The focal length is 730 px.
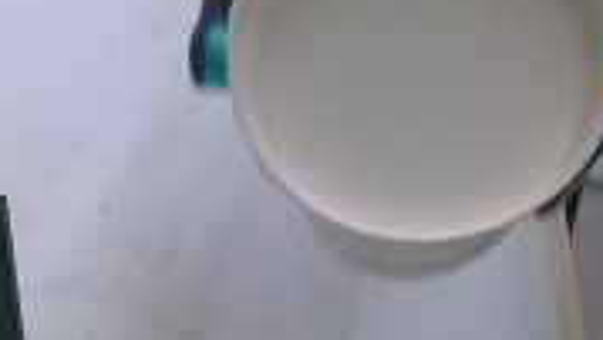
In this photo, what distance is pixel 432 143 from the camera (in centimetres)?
11.8

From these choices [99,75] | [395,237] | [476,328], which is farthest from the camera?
[99,75]

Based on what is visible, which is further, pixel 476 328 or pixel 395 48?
pixel 476 328

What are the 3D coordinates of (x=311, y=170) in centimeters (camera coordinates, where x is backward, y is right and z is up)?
(-11.9, 0.2, 0.0)

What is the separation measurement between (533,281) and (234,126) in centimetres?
16.2

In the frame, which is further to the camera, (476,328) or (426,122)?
(476,328)

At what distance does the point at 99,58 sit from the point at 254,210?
13.8 centimetres

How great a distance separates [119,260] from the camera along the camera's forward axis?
0.299m

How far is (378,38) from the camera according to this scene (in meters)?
0.119

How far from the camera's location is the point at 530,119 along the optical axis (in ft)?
0.382

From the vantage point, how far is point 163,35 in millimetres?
425

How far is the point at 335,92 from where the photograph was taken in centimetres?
11.9

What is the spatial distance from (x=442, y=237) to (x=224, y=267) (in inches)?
7.84

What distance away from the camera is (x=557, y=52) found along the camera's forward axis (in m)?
0.116

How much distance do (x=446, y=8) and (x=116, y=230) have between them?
0.737 feet

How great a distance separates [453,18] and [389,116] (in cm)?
1.8

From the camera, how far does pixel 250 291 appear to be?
29.6 cm

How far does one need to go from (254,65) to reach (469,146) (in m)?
0.037

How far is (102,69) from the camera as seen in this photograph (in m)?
0.395

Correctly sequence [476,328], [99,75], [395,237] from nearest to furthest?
[395,237], [476,328], [99,75]

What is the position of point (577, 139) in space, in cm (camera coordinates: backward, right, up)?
(-11.6, 4.3, 0.5)

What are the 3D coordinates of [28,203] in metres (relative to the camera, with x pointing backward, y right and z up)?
(-0.317, -0.120, -0.015)

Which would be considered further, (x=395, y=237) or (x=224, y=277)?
(x=224, y=277)
